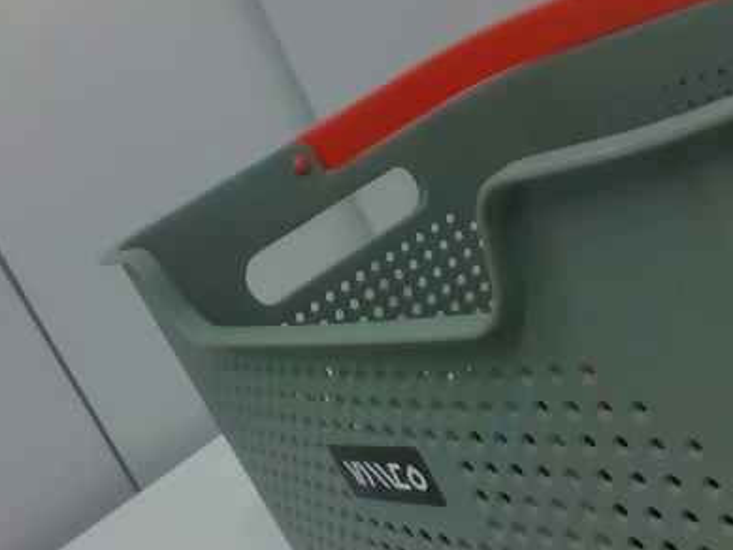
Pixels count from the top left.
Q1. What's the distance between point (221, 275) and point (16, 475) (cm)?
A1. My estimate is 36.9 cm.

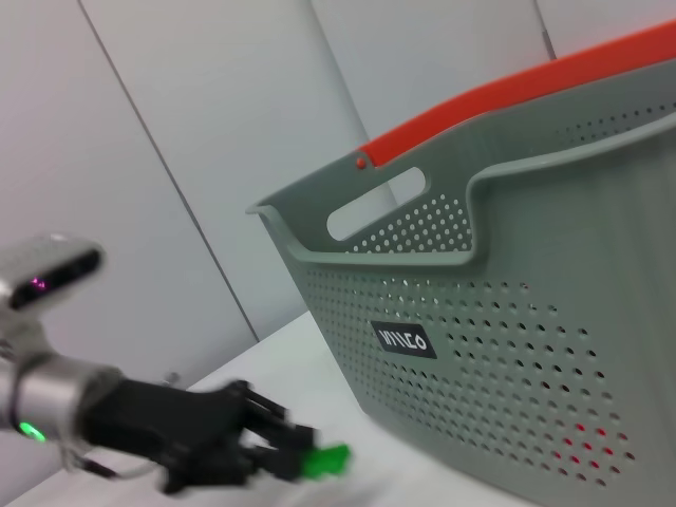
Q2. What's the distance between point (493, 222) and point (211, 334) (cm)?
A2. My estimate is 64.7 cm.

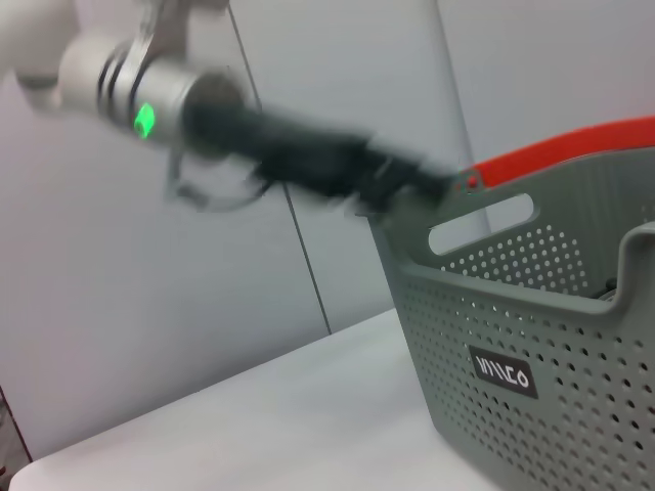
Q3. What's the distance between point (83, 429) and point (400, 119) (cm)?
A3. My estimate is 57.7 cm.

